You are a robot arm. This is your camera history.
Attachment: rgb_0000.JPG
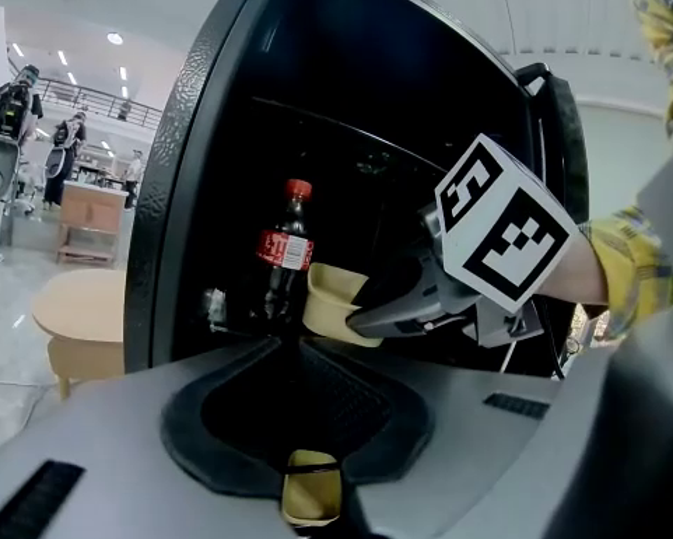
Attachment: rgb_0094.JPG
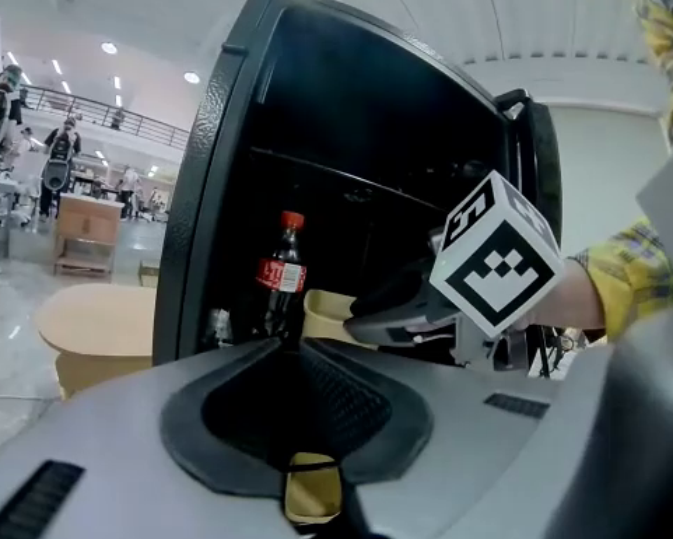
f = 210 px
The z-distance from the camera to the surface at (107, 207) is 120.7 cm.
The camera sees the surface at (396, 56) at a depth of 15.5 cm.
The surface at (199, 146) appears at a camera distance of 10.2 cm.
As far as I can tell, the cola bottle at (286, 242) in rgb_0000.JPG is 19.5 cm from the camera.
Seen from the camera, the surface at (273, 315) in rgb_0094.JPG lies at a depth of 24.3 cm.
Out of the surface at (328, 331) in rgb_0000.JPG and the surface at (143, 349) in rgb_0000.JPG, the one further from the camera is the surface at (328, 331) in rgb_0000.JPG.
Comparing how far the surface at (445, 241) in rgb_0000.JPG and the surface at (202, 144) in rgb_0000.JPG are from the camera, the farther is the surface at (445, 241) in rgb_0000.JPG.
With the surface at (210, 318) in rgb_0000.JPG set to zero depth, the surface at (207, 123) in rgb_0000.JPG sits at -10.4 cm.
